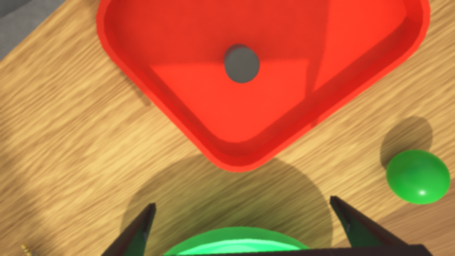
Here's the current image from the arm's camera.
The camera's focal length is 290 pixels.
Is the ball seen at (418, 176) on the gripper's right or left side? Reply in plain English. Answer: right
how far till the fingertips are even with the cylinder seen at (241, 63)
Reply in plain English. Answer: Looks like 3.2 centimetres.
What is the Euclidean distance from the gripper fingertips to the tray seen at (291, 52)? Reply in plain English. Answer: Roughly 11.0 centimetres.
Tell me the horizontal and vertical moves to align the end effector with the cylinder seen at (241, 63). Reply in plain English. Answer: Move the gripper 0.0 centimetres left and 8.1 centimetres up.
What is the current distance between the fingertips and the spot at (26, 225)? Reply in plain English. Answer: I'd put it at 20.4 centimetres.
